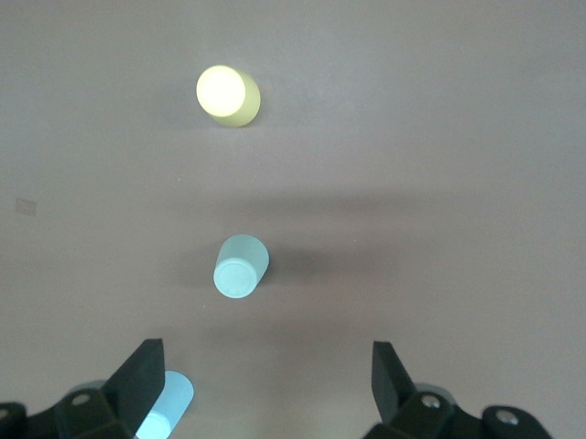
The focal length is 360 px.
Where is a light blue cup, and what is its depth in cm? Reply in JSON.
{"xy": [243, 258], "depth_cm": 45.2}
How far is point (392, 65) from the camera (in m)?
0.472
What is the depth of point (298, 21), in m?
0.462
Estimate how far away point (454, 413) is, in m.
0.102
